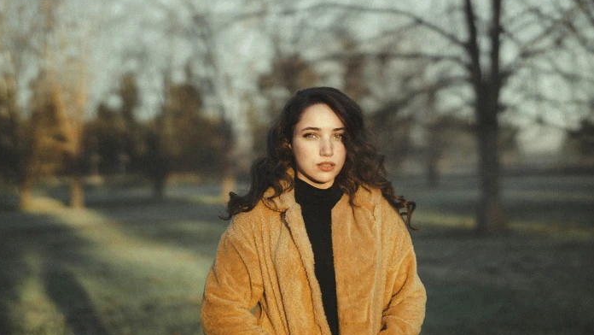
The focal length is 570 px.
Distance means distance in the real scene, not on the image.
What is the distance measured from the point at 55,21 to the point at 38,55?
5.43 feet

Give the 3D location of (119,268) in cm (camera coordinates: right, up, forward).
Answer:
(-314, -179, 1010)

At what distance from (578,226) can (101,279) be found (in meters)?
10.7

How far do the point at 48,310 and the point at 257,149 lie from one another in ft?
42.3

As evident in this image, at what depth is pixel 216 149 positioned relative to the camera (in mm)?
37423

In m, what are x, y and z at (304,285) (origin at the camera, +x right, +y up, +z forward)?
(0.03, -0.40, 1.94)

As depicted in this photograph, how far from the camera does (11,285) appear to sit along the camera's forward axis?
8530 millimetres

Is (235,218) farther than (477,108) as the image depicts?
No

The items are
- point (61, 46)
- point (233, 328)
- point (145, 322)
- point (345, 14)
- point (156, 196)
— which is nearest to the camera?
point (233, 328)

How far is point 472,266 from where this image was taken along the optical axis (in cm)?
890

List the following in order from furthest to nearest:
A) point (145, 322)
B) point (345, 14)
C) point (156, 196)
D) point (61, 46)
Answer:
point (156, 196), point (61, 46), point (345, 14), point (145, 322)

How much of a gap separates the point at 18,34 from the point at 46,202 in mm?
8736

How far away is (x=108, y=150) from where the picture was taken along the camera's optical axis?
38.1 m

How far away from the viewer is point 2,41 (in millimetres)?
23861

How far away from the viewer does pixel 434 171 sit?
3971 cm

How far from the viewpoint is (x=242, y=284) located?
197cm

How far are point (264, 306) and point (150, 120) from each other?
35.0 m

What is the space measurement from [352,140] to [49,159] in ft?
95.8

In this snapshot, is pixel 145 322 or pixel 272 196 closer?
pixel 272 196

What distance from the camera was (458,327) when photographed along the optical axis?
560 centimetres

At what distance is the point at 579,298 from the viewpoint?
6.45m

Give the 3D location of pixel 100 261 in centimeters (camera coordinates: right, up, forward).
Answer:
(-376, -181, 1091)

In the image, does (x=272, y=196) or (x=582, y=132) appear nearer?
(x=272, y=196)
